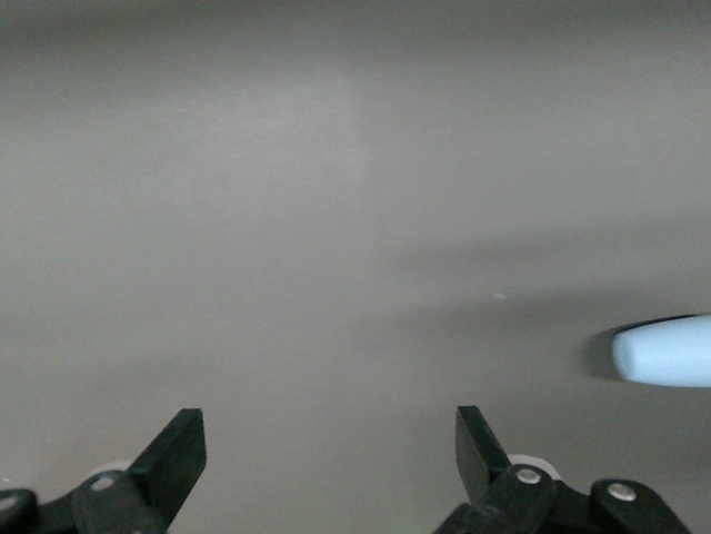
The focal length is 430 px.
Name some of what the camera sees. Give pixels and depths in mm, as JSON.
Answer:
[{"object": "cup", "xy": [667, 349], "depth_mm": 457}]

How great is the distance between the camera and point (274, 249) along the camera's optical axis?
51.0 centimetres

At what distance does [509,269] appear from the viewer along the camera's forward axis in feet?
1.631

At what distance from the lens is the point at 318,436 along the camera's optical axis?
1.845 feet

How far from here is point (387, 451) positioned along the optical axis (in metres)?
0.560

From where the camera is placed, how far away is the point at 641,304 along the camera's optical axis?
0.496m

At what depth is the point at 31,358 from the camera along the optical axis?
22.33 inches

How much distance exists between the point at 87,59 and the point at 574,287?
611mm

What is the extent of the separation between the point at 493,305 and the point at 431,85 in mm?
257

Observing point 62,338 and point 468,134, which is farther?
point 62,338

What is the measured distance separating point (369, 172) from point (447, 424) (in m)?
0.326

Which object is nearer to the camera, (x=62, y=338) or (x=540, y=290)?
(x=540, y=290)

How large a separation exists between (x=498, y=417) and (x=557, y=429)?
0.076m

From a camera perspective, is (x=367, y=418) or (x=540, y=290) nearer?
(x=540, y=290)

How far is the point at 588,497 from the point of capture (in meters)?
0.105

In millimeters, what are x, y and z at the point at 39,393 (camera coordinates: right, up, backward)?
(-433, -164, -578)

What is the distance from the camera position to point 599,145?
461mm

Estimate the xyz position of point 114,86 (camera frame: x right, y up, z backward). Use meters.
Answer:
(-0.276, 0.210, -0.482)
